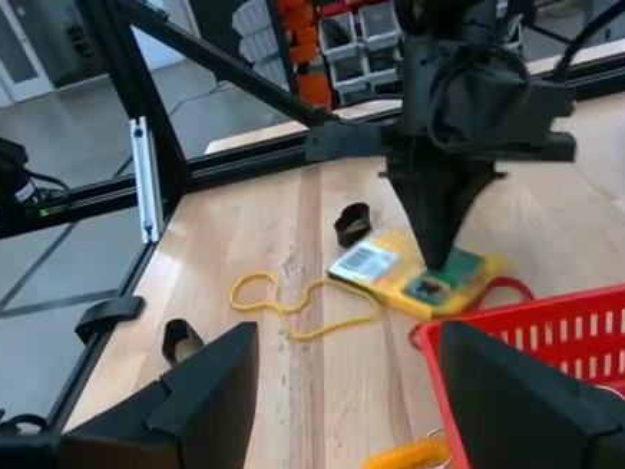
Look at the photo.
fingertip distance (the white label located at (361, 264)) (centimetres) ... 27.2
the packet located at (445, 280) sideways correction (centimetres; use signs: + is right) ... 9.2
gripper advance needed to reach the packet located at (445, 280) (centimetres) ... 21.4
